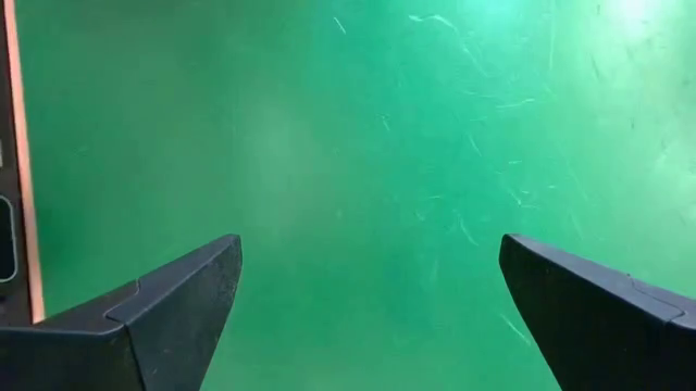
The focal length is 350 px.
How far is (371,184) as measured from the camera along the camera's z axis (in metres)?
0.205

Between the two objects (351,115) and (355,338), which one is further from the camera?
(351,115)

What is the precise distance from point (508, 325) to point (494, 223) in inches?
2.26

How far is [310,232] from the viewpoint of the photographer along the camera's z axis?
0.196 meters

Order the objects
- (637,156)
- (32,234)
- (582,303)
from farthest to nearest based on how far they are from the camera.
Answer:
(637,156) > (32,234) > (582,303)

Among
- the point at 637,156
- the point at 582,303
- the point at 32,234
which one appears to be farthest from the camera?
the point at 637,156

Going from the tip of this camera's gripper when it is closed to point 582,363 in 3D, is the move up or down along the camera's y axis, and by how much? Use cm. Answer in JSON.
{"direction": "down", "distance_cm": 1.8}

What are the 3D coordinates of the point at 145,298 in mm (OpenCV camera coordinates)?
(-39, 19, 66)

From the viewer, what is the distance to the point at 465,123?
0.715 ft

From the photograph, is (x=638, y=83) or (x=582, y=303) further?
(x=638, y=83)

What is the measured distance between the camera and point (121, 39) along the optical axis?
21.0 centimetres

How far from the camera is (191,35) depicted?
0.215 meters

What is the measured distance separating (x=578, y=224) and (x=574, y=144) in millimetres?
51

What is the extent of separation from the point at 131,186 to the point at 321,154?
106 mm

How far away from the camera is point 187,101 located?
8.10 inches

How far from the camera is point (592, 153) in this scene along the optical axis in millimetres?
221

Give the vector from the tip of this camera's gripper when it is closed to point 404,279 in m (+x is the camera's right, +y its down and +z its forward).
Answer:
(0.020, 0.027, 0.086)

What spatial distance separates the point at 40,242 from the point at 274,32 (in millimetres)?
175

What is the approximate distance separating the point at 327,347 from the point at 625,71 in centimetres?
26.2

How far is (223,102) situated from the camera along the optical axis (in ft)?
0.681

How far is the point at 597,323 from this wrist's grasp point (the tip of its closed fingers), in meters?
0.056

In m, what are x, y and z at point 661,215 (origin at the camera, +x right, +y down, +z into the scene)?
(0.194, 0.012, 0.217)

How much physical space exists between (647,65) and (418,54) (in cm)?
16.0

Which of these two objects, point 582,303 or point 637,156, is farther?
point 637,156

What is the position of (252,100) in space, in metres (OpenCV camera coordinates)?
(-0.057, -0.057, 0.209)

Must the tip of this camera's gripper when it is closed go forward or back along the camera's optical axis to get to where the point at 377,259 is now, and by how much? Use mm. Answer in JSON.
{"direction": "forward", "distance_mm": 87}

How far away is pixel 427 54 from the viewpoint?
0.225 metres
